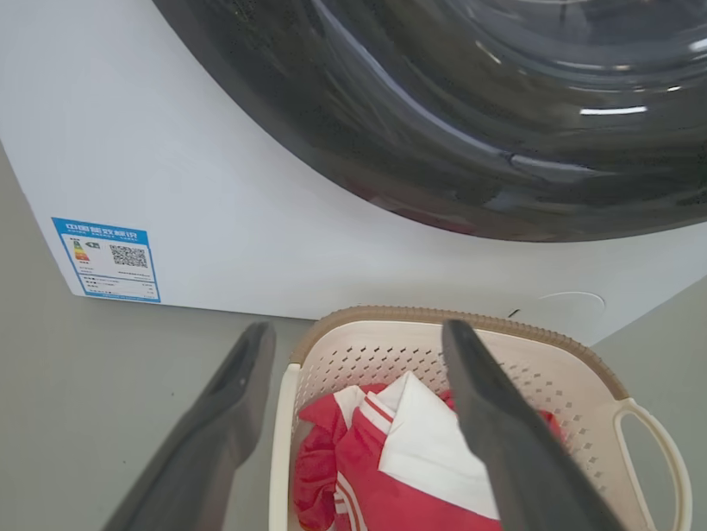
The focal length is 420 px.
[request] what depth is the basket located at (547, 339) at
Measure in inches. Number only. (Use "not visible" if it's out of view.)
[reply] 15
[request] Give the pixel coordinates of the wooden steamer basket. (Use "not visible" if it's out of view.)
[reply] not visible
